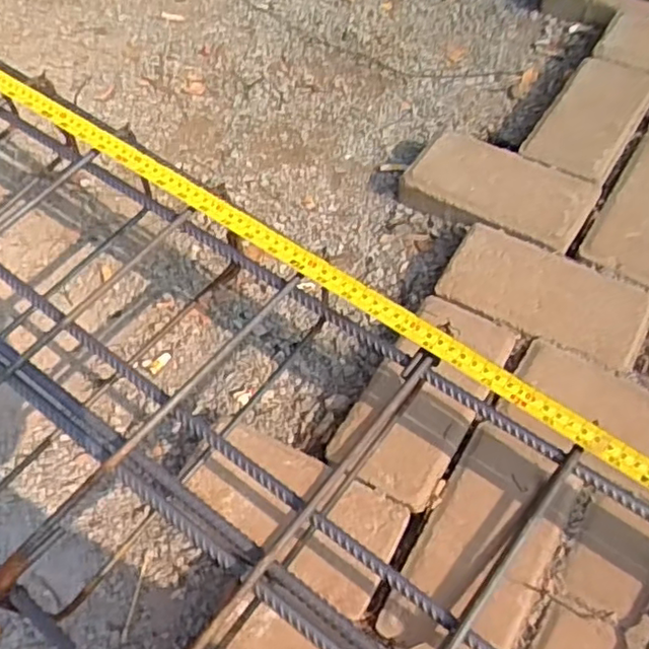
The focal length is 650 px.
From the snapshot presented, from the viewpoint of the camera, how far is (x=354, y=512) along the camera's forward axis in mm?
580

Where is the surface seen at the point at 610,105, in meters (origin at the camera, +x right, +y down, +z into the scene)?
(0.364, -0.277, 0.830)

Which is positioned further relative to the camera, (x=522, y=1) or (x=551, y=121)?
(x=522, y=1)

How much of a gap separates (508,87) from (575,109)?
12.6 centimetres

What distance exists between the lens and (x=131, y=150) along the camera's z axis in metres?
0.605

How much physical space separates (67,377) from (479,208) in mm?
507

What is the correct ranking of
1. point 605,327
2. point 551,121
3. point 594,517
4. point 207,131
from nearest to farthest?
point 594,517 < point 605,327 < point 551,121 < point 207,131

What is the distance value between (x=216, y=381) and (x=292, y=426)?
0.343ft

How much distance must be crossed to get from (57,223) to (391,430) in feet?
1.700

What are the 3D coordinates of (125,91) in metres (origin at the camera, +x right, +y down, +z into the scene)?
(-0.298, -0.348, 0.976)

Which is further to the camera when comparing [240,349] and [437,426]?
[240,349]

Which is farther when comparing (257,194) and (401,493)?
(257,194)

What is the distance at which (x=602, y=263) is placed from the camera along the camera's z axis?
0.709m

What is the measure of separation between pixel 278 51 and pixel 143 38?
0.746 ft

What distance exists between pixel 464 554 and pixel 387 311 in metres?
0.224

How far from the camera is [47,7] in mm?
1102

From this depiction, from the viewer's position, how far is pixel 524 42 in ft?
3.180

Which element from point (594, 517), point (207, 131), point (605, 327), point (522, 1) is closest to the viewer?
point (594, 517)

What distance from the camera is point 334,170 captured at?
858 millimetres

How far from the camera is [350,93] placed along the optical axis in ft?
3.064

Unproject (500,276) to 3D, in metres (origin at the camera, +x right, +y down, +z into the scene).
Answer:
(0.188, -0.052, 0.700)

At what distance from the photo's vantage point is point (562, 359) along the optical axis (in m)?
0.648

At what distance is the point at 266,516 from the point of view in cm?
58.0
